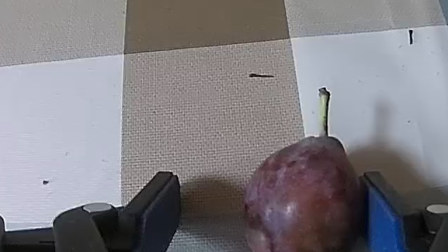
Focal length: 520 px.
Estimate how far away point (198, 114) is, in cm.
18.4
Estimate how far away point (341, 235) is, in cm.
13.0
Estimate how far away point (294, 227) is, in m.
0.129
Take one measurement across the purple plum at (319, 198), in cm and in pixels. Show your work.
Actual size ≈ 3.3 cm
Edges: (268, 157), (361, 232)
Apparent size = √((361 - 268)² + (232 - 157)²) = 119 px
